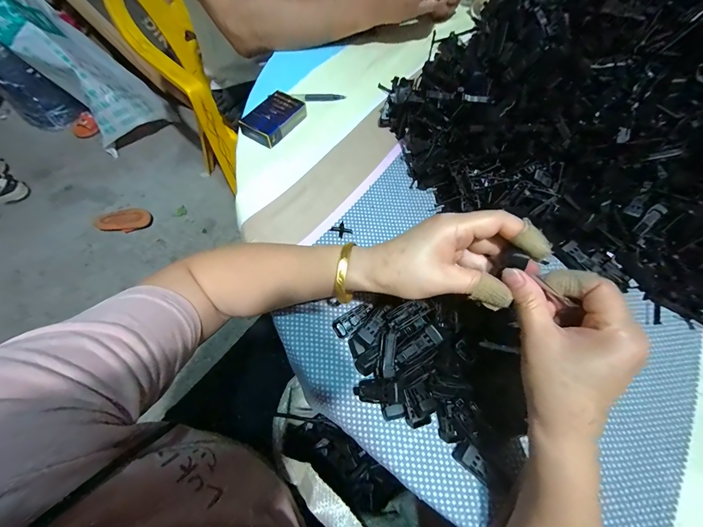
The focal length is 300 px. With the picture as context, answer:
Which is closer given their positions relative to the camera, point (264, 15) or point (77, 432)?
point (77, 432)

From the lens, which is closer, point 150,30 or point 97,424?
point 97,424

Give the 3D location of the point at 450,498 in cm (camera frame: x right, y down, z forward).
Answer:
(8.9, 21.0, 27.0)

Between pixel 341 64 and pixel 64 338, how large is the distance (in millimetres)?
556

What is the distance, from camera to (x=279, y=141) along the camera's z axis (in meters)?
0.445

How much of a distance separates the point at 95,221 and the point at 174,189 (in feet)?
1.119

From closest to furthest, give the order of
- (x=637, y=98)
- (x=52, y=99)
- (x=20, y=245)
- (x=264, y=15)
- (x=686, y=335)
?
(x=637, y=98)
(x=686, y=335)
(x=264, y=15)
(x=20, y=245)
(x=52, y=99)

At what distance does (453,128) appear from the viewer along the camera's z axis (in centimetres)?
37.6

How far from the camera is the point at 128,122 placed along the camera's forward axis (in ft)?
4.736

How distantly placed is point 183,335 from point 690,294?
1.750ft

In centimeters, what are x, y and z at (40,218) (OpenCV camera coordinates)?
(-147.7, -21.3, 143.0)

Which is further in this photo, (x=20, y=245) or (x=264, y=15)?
(x=20, y=245)

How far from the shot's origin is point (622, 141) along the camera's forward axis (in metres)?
0.329

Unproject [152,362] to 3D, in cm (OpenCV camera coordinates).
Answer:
(-15.1, 7.5, 22.8)

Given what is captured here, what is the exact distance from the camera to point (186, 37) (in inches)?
42.59

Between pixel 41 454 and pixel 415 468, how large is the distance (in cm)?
26.6

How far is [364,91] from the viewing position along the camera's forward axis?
19.65 inches

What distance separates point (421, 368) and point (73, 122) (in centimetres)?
225.2

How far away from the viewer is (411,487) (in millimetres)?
272

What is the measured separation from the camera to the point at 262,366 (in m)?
0.586

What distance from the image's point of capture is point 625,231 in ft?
1.142

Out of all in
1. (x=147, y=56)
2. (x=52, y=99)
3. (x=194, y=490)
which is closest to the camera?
(x=194, y=490)

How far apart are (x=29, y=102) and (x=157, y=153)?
729mm
